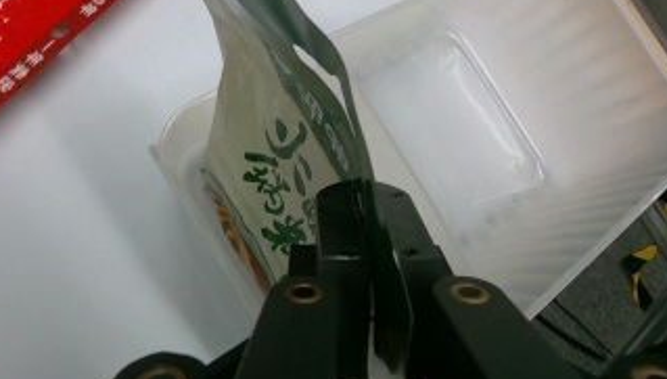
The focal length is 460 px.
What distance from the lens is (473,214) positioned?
0.929 ft

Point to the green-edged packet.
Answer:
[279,164]

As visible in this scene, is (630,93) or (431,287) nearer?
(431,287)

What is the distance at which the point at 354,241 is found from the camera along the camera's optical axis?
0.09 metres

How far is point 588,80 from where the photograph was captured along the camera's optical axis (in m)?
0.26

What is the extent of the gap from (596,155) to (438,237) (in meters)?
0.11

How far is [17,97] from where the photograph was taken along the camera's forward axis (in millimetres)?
212

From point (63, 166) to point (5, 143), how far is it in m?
0.03

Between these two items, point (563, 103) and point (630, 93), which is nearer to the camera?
point (630, 93)

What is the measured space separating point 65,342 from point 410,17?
264 mm

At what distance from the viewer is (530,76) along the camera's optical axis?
0.29 metres

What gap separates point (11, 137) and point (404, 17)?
0.23 meters

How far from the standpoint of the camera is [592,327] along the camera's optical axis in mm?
1073

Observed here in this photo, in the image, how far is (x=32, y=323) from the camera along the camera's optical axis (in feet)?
0.64

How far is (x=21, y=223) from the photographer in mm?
201

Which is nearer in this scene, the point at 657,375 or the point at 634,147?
the point at 657,375

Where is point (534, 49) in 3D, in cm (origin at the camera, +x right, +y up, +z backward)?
(12.0, 8.4, -27.5)

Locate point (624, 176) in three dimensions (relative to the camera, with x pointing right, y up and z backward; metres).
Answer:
(0.163, 0.007, -0.259)
